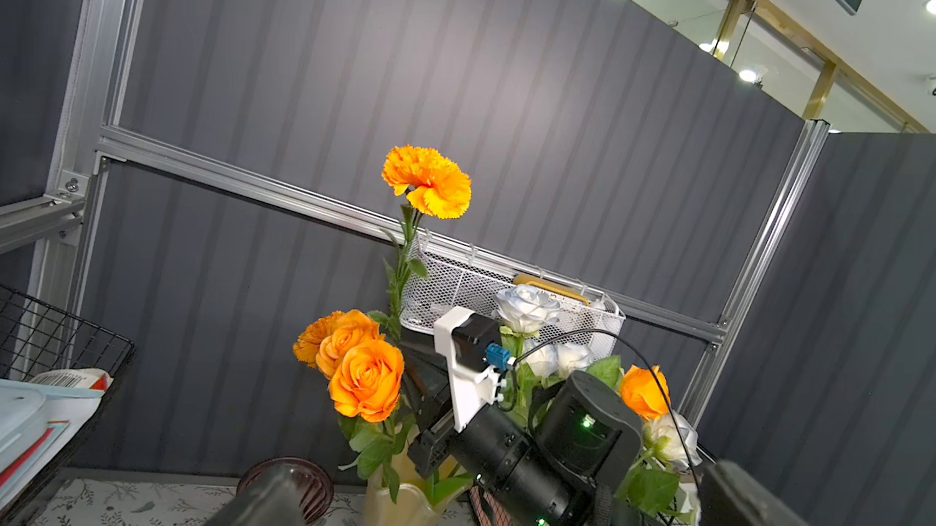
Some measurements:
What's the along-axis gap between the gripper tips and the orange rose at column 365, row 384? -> Around 21.7 cm
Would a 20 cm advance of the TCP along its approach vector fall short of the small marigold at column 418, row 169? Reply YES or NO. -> YES
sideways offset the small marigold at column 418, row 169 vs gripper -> 6.8 cm left
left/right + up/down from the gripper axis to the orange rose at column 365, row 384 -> 11.4 cm left; 18.0 cm down
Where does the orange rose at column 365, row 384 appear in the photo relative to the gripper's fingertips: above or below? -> Above
